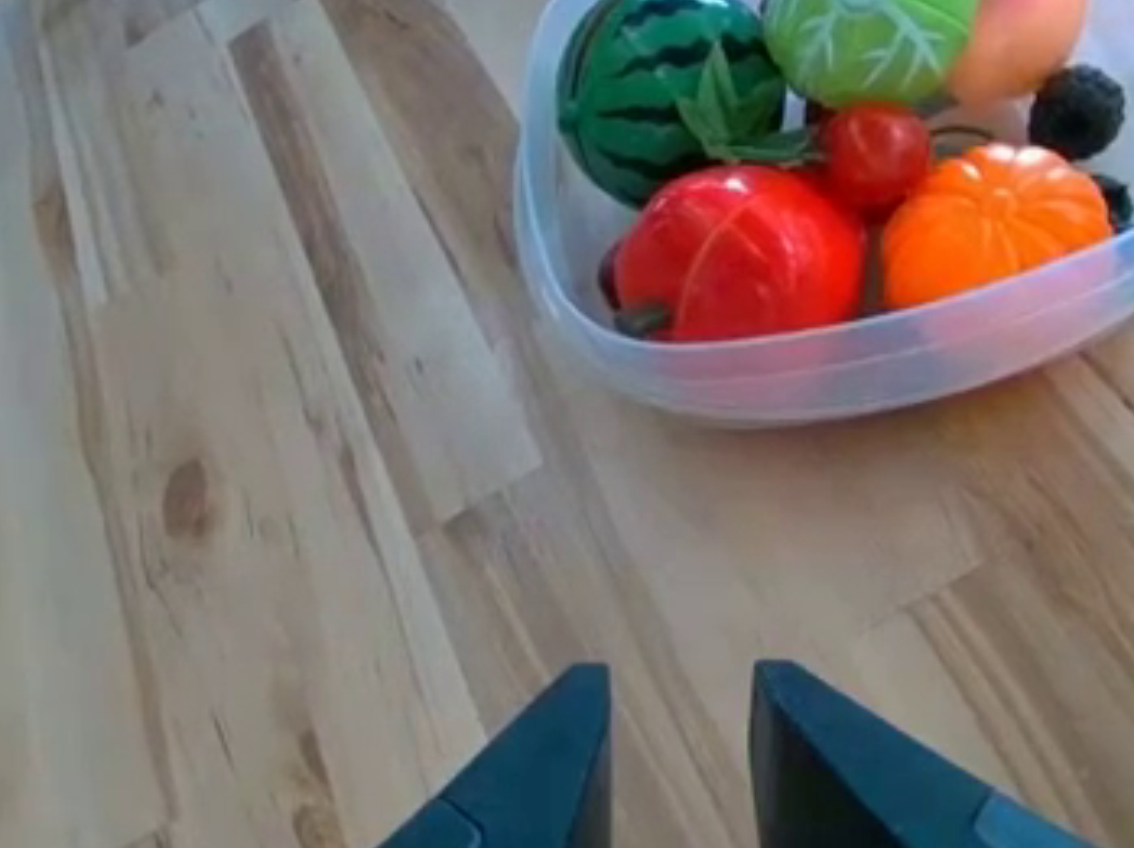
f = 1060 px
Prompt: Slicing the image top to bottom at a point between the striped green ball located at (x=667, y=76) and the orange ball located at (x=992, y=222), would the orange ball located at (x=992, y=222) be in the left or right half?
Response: right

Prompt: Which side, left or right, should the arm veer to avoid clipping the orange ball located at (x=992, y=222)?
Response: left

